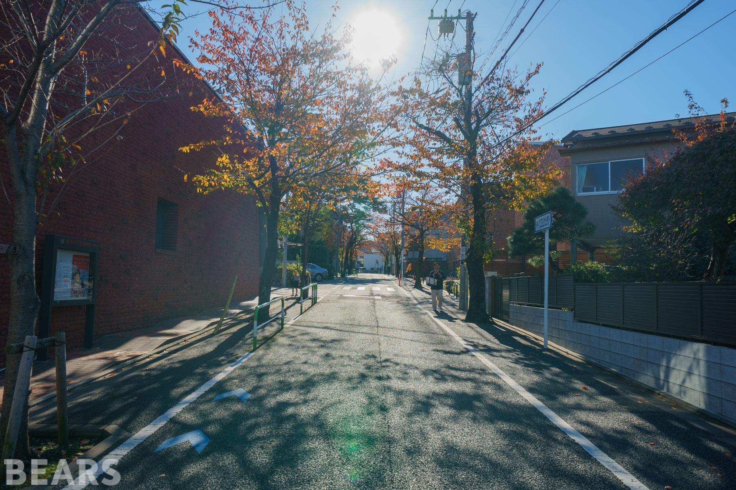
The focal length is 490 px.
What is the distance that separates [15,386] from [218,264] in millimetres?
14837

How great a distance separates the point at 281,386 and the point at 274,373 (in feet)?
2.87

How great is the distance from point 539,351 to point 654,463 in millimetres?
6541

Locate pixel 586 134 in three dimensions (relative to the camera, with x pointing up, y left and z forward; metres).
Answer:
(4.79, -9.47, 21.22)

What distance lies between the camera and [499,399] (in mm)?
6512

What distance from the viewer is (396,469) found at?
13.5ft

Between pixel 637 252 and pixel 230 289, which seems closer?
pixel 637 252

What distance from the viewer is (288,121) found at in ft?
47.7

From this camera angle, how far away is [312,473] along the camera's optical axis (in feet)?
13.1

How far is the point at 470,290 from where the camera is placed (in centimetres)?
1741

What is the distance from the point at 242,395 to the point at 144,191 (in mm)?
8361

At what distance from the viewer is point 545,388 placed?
24.0 feet

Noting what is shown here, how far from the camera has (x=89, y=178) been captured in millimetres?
10352

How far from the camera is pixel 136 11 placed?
1069cm

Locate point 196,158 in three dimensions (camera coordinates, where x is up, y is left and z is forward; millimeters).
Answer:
(2904, 5746, 16359)

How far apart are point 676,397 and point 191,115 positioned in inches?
587

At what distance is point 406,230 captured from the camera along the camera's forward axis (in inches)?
1906

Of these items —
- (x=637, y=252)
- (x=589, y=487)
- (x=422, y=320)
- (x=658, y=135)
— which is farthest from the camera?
(x=658, y=135)

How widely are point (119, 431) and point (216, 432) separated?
3.26ft

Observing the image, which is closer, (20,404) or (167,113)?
(20,404)

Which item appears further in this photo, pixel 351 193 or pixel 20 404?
pixel 351 193

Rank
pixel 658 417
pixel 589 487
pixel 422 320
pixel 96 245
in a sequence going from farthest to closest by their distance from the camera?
pixel 422 320 > pixel 96 245 > pixel 658 417 > pixel 589 487

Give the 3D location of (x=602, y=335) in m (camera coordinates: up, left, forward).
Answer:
(-1.75, -4.51, 9.40)
